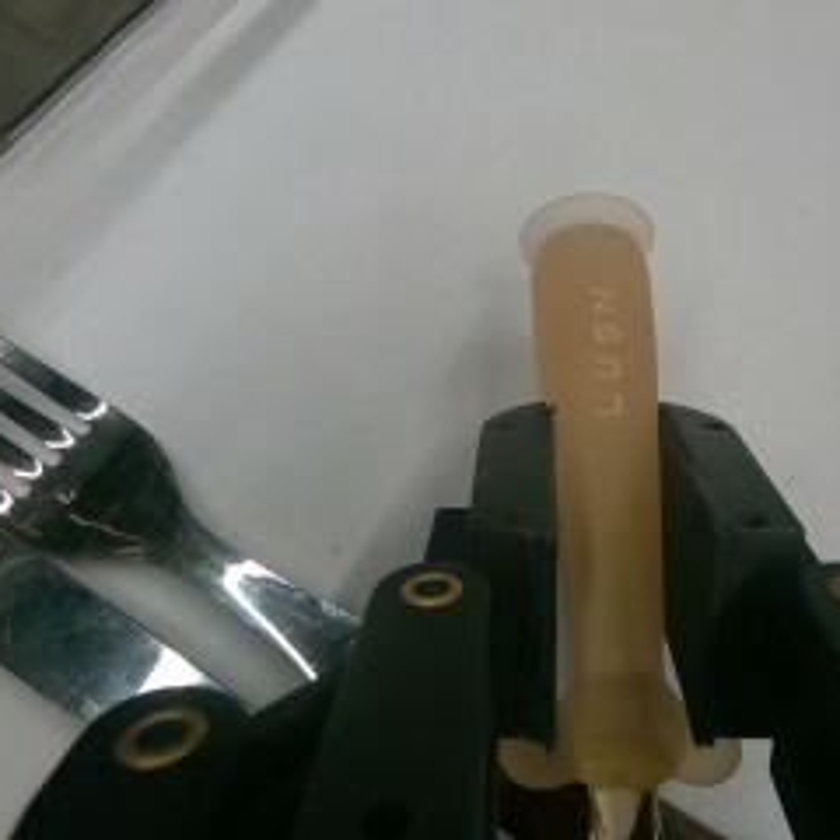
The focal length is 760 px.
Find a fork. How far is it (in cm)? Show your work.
Position in the image: (103, 505)
Edge pixels: (27, 542), (110, 408)
Span in the image = √((110 − 27)² + (542 − 408)²) = 158 px
Actual span ≈ 2.4 cm
Distance from the camera = focal length × actual span ÷ span in the image = 760 × 2.4 ÷ 158 = 11.5 cm
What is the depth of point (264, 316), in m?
0.140
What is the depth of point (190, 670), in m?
0.109
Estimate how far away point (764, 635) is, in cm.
7.2
